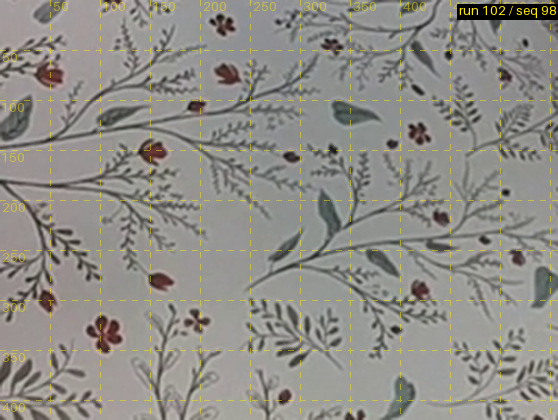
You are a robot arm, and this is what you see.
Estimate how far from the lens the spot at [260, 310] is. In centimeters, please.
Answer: It's roughly 37.0 cm from the lens.
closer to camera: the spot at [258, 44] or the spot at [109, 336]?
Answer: Closer: the spot at [109, 336]
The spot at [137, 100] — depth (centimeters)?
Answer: I'd say 40.7 cm.
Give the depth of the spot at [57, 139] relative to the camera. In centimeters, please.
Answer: It's roughly 37.8 cm from the lens.
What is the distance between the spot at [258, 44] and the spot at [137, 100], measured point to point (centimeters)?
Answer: It's about 9.2 cm.
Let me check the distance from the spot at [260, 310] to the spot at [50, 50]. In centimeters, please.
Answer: Estimated: 18.9 cm.
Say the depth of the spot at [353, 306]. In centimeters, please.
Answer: Somewhere near 38.7 cm.
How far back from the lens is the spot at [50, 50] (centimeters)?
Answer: Close to 40.4 cm.
